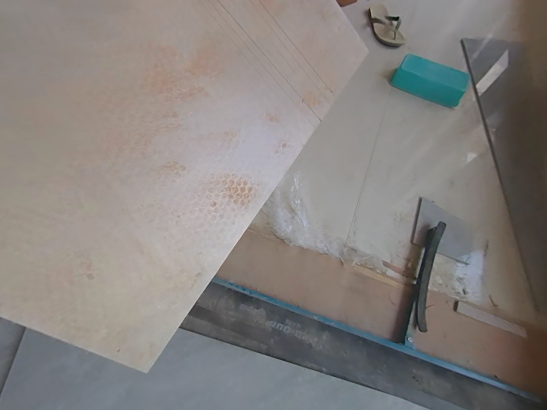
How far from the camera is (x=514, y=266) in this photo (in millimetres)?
699

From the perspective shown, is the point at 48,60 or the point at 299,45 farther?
the point at 299,45

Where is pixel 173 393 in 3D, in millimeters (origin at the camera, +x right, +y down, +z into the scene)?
(-215, 409, 570)

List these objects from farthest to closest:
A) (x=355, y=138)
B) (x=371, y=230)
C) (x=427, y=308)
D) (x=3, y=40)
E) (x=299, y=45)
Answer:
(x=355, y=138), (x=371, y=230), (x=427, y=308), (x=299, y=45), (x=3, y=40)

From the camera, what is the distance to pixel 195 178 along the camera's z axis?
13.25 inches

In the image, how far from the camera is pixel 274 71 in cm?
38.6

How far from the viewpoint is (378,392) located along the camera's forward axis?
554 millimetres

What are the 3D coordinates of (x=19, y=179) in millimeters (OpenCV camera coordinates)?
(-248, -25, 257)

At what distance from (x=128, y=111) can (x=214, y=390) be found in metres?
0.574

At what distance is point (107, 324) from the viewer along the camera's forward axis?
0.971ft

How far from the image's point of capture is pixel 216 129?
348 millimetres

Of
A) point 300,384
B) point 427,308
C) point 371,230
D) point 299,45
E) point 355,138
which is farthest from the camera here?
point 355,138

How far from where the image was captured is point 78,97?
0.900 ft

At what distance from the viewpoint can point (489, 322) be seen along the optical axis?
25.79 inches

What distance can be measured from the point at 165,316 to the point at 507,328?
2.607 feet

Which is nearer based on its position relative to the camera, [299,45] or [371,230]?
[299,45]

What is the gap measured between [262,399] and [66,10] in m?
0.700

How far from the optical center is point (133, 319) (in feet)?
1.011

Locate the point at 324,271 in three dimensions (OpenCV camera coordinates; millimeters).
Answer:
(137, 179, 709)

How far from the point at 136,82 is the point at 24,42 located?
0.318 ft

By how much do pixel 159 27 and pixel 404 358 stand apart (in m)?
0.753

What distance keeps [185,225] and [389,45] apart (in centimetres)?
125.8

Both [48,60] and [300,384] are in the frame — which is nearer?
[48,60]
